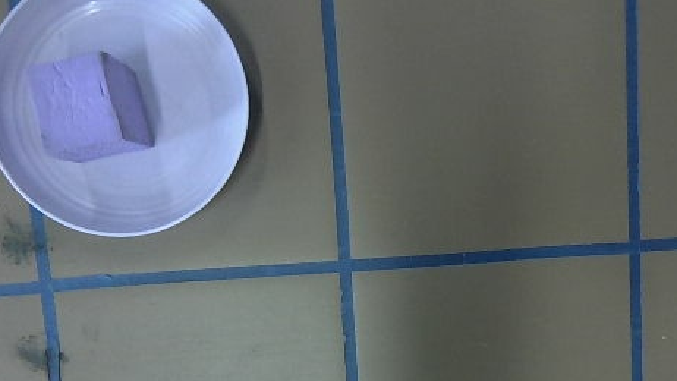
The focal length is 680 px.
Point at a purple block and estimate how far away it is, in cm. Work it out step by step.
Pixel: (88, 97)
Edges: (38, 117), (140, 96)
Size in the image = sqrt((140 - 38)^2 + (117 - 96)^2) = 104 px
Physical size ≈ 7.5 cm
Distance from the camera = focal length * physical size / size in the image = 680 * 7.5 / 104 = 49.0 cm
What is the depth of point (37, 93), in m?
0.47
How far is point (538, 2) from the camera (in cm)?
54.0
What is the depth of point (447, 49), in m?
0.54
